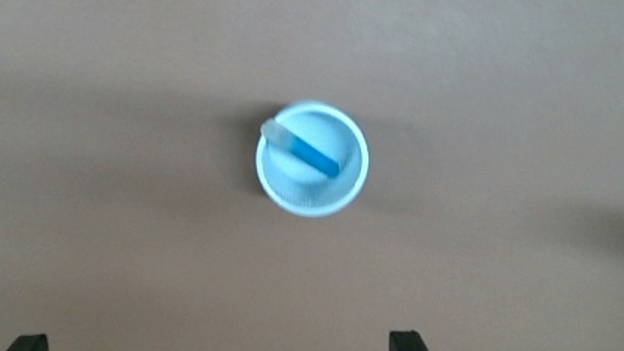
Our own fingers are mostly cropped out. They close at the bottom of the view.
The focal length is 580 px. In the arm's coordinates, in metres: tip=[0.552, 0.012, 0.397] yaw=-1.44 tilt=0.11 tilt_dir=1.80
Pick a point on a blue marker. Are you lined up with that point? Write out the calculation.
Blue marker: pixel (306, 149)
Where the gripper would land: (288, 140)
Offset right in the image ≈ 0.018 m
Offset up in the image ≈ 0.002 m
Image right, in the arm's axes = (cos(yaw), sin(yaw)) = (cos(-1.44), sin(-1.44)) = (0.130, -0.991)
Image up, in the arm's axes = (-sin(yaw), cos(yaw)) = (0.991, 0.130)
Move = offset right × image right + offset up × image up = 0.018 × (0.130, -0.991) + 0.002 × (0.991, 0.130) = (0.004, -0.018) m
New position = tip + move = (0.552, 0.012) + (0.004, -0.018) = (0.556, -0.006) m
Distance to move = √(0.004² + (-0.018)²) = 0.018 m
Lined up (within 0.02 m)? 0.018 < 0.02, so yes
